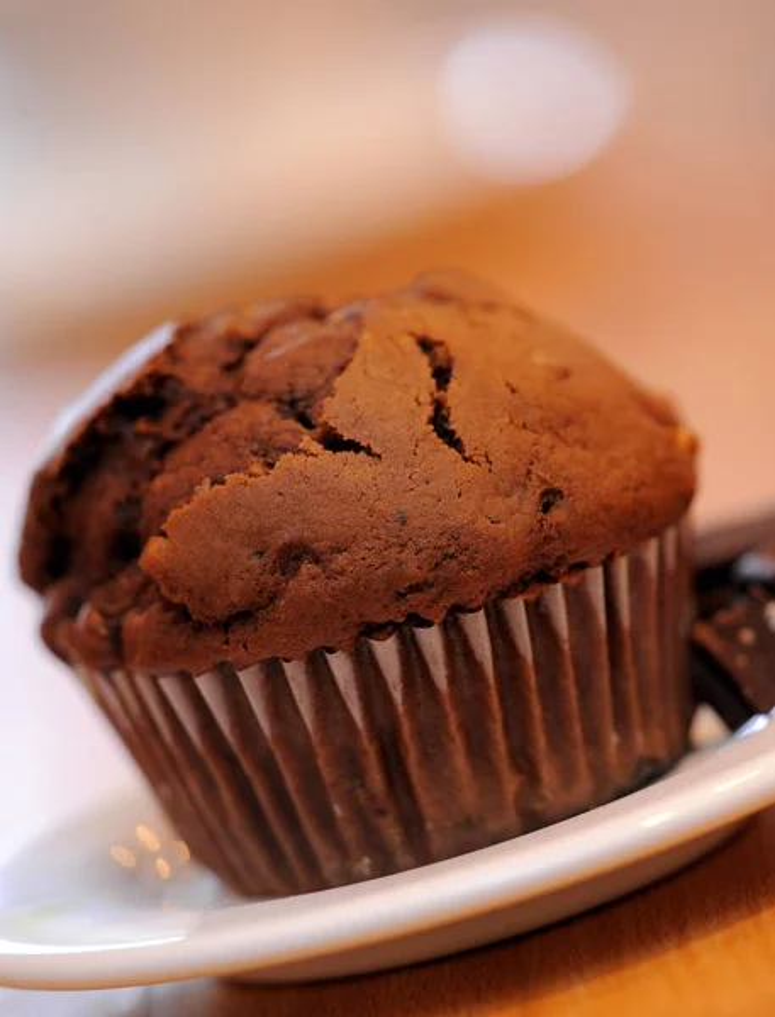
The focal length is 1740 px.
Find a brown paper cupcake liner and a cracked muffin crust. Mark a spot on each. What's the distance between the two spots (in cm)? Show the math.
Brown paper cupcake liner: at (421, 731), depth ≈ 20.7 cm
Cracked muffin crust: at (341, 478), depth ≈ 19.9 cm
Difference in the image plane ≈ 3.1 cm
Depth difference = 20.7 - 19.9 = 0.8 cm
Straight-line distance = √(difference in the image plane² + depth difference²) = √(3.1² + 0.8²) = 3.2 cm
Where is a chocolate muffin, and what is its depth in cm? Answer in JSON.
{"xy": [372, 580], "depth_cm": 19.6}
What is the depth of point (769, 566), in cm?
23.8
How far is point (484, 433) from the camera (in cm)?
20.3
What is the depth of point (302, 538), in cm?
19.8
